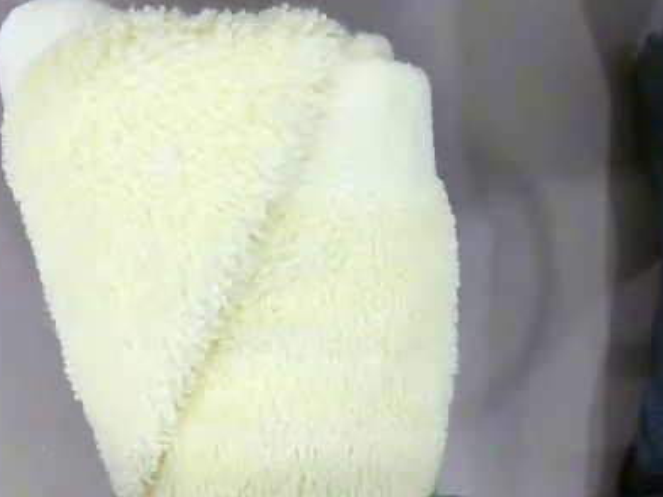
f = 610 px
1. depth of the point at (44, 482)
15.2cm.
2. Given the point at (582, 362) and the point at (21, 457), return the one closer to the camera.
The point at (21, 457).
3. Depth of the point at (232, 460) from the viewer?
9.7cm.
